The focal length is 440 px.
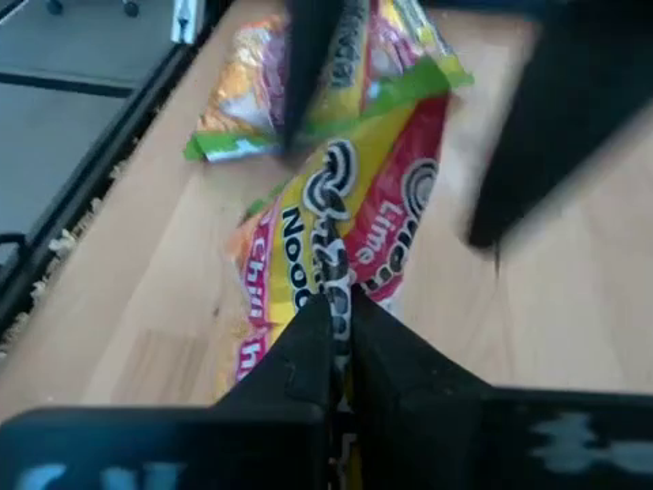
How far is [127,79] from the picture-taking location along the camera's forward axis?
1706mm

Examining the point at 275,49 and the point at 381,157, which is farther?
the point at 275,49

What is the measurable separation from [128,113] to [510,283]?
0.269m

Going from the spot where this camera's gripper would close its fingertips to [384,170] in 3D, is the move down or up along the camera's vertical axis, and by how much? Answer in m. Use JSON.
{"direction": "up", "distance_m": 0.037}

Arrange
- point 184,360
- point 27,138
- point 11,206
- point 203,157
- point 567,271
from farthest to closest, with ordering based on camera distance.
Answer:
1. point 27,138
2. point 11,206
3. point 203,157
4. point 567,271
5. point 184,360

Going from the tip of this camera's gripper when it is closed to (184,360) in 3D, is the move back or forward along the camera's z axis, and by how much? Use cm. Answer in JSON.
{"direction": "forward", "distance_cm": 8.9}

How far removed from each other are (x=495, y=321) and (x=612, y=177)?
14.0 centimetres

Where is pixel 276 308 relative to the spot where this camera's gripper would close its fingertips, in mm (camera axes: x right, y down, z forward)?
(-14, -1, 10)

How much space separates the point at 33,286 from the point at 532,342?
25.0 cm

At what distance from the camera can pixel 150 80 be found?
12.99 inches

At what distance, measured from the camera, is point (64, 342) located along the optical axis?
20.0 centimetres

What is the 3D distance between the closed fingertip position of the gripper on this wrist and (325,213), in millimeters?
26

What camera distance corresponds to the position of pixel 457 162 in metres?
0.290

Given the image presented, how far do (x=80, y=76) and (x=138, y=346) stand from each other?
188.3 centimetres

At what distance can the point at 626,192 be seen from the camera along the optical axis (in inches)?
11.10

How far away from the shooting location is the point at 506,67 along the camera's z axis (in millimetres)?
362

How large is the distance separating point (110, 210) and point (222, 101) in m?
0.092

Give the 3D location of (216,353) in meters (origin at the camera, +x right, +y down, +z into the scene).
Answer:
(-0.051, 0.050, 0.202)

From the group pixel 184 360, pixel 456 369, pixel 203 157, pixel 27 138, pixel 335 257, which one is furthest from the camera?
pixel 27 138

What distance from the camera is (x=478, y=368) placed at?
20.6 cm

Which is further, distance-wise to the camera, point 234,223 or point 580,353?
point 234,223

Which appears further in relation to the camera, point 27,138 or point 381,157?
point 27,138

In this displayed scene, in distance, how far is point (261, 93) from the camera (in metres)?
0.257

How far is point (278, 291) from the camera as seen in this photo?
0.391 feet

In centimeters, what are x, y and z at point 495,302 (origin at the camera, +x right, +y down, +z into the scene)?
(8.3, 2.9, 22.9)

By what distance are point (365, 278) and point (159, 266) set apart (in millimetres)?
151

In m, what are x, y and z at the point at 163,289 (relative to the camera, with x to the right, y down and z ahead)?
(-0.083, 0.023, 0.220)
